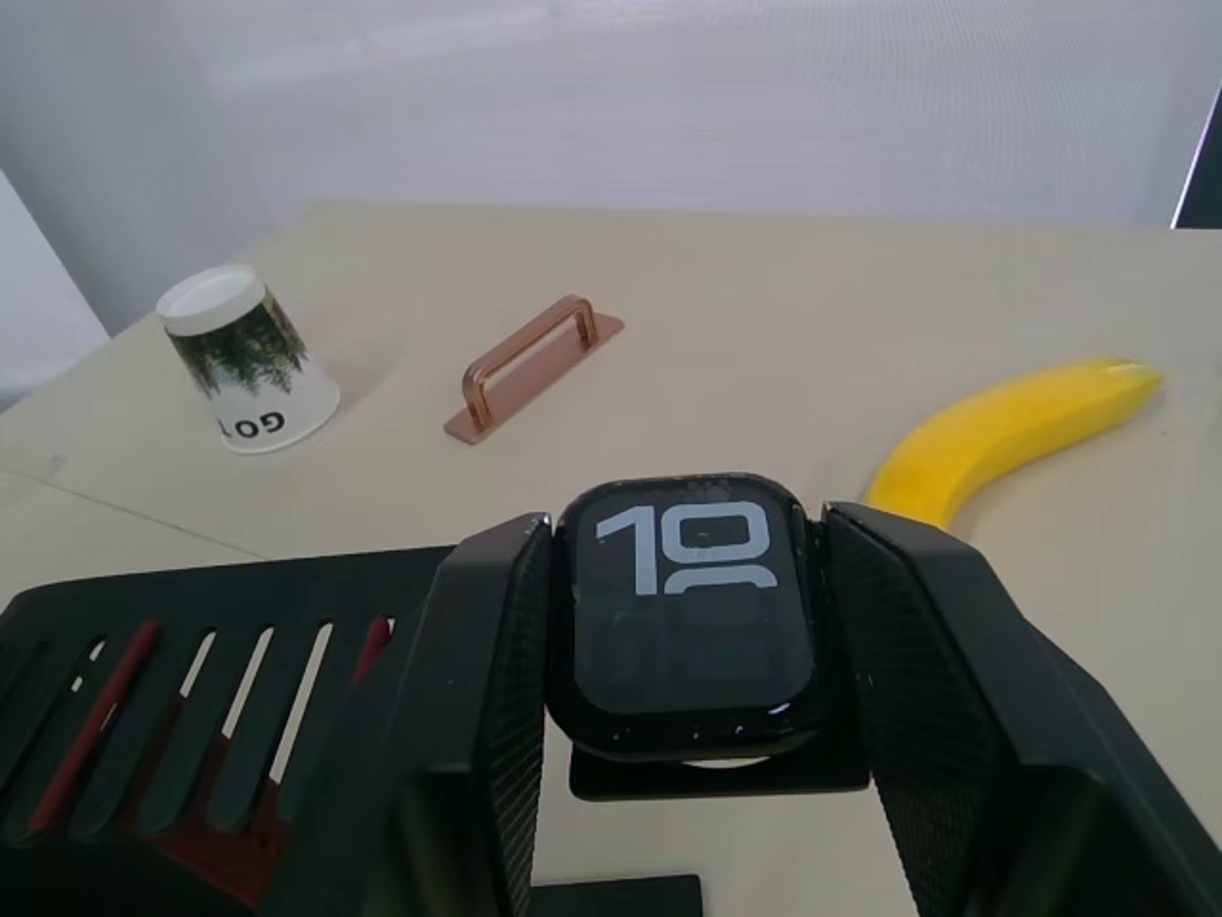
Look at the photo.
**To pick up the tipped paper cup, how wide is it across? No need to be exact.**
63 millimeters.

**How far away from the viewer does the banana sit? No need to be exact.**
320 millimeters.

**how long is the tipped paper cup
No need to be exact.**
114 millimeters.

**How far into the scene is the tipped paper cup, counting from the camera? No need to be exact.**
428 millimeters.

